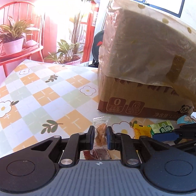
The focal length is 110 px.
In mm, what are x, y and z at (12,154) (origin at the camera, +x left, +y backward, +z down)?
(61, -55, 39)

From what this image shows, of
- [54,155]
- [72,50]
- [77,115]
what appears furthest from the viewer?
[72,50]

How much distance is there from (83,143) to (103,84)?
0.130 metres

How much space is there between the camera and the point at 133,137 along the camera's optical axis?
220 mm

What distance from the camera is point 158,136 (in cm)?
19.4

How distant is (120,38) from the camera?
147 millimetres

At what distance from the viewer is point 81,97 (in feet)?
0.939

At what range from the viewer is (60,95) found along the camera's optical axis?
0.278 meters

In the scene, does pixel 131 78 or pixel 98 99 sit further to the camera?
pixel 98 99

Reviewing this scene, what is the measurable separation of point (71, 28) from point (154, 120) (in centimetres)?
84.0

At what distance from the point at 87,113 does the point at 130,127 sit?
10.1 centimetres

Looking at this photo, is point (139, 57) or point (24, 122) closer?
point (139, 57)

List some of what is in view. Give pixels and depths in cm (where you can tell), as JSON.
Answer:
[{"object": "table", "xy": [31, 96], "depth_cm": 25.5}, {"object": "clear snack", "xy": [100, 132]}]

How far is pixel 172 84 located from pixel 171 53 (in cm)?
5.8

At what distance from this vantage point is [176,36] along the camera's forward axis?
0.412ft

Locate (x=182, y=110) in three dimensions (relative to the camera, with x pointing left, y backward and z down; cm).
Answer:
(-23.1, -24.4, 3.1)

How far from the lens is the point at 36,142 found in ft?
0.575

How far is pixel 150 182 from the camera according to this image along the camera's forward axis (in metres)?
0.040
